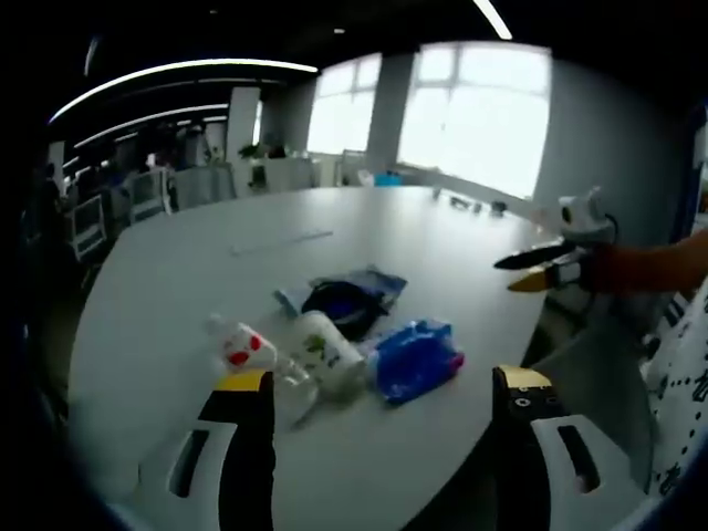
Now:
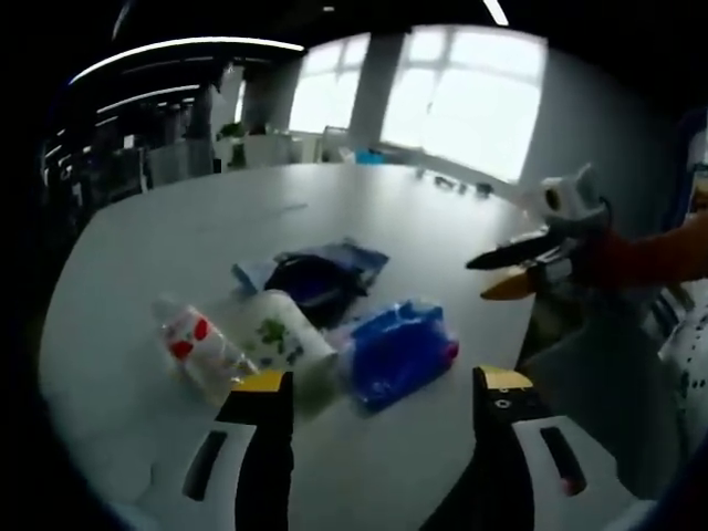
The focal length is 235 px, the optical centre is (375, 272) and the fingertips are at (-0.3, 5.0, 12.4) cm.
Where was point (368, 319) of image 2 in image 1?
[389, 334]
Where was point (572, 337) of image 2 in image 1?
[569, 345]
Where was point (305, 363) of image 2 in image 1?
[340, 367]
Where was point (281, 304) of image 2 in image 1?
[322, 322]
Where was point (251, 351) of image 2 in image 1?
[298, 359]
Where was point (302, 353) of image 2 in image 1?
[339, 360]
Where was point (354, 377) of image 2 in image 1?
[378, 379]
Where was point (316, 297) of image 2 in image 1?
[347, 316]
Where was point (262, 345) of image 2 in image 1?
[308, 354]
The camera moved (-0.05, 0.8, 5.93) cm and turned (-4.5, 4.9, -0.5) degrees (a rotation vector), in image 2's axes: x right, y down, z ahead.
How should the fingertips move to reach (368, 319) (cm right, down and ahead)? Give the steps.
In image 1: (389, 334)
Lens distortion: small
Without the rotation = (389, 334) rotated by (4.5, -4.9, 0.5) degrees = (368, 315)
Disparity in y = 315 − 319 = -4 px, too small to triangulate
Depth ≈ 28.1 cm
Right of the camera = (x − centre x) × depth ÷ focal length = (368 − 375) × 28.1 ÷ 235 = -0.8 cm
Down from the camera = (y − centre y) × depth ÷ focal length = (319 − 272) × 28.1 ÷ 235 = 5.6 cm
From the fingertips = (right, down, depth) − fingertips = (-0.8, 5.6, 28.1) − (-0.3, 5.0, 12.4) = (-0.5, 0.6, 15.7) cm
Between the fingers? no
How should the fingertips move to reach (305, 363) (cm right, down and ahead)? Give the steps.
In image 1: (340, 367)
Lens distortion: too large to triangulate
Depth ≈ 16.2 cm
Right of the camera ≈ -5.3 cm
Down from the camera ≈ 6.8 cm
From the fingertips = (right, down, depth) − fingertips = (-5.3, 6.8, 16.2) − (-0.3, 5.0, 12.4) = (-5.0, 1.8, 3.8) cm
Between the fingers? no
